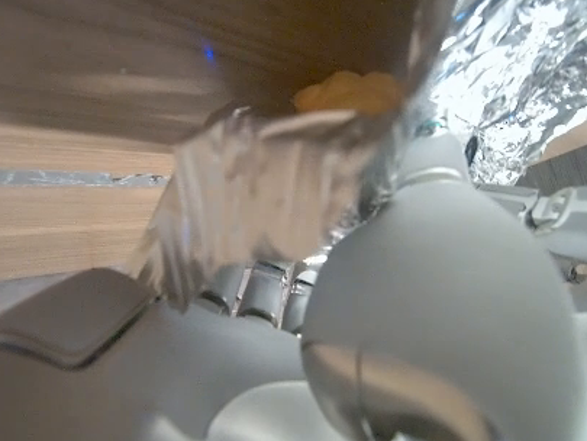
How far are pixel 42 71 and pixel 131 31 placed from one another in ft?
0.110

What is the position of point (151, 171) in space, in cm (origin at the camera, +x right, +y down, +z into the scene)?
(-8.4, -2.6, 18.8)

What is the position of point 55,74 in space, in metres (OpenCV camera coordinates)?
(-0.078, -0.044, 0.105)

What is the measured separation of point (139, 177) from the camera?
0.630 ft

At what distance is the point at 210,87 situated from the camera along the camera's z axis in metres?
0.132

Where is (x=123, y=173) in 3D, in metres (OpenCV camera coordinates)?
(-0.097, -0.025, 0.181)

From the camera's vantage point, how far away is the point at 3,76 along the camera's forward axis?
100 millimetres

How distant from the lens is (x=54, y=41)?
9.4 cm

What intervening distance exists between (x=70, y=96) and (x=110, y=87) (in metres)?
0.015

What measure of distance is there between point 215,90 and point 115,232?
0.666 feet

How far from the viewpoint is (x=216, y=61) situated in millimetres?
119

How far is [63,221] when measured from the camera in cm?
22.4

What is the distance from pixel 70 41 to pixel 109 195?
127mm

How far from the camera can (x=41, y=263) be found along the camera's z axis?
0.312m

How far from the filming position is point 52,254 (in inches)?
11.58

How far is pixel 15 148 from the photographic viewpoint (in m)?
0.136
